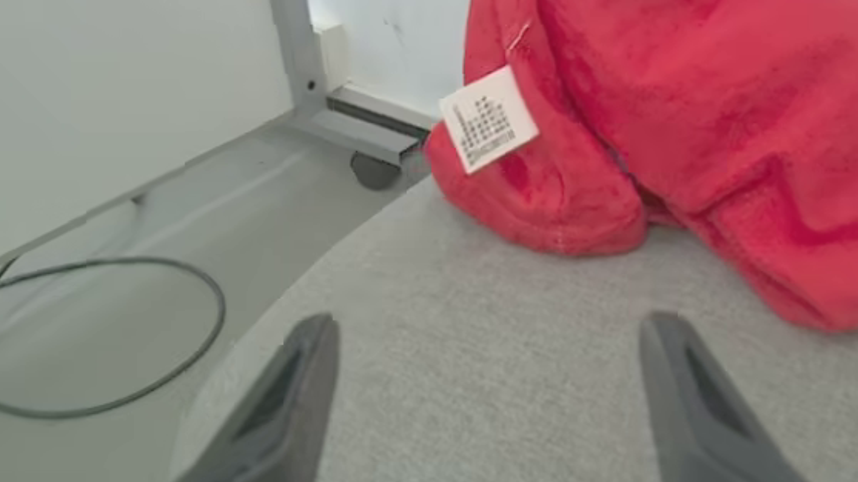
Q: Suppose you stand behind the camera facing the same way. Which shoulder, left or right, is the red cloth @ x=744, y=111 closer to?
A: Right
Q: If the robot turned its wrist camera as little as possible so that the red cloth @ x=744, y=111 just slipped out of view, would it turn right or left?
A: Left
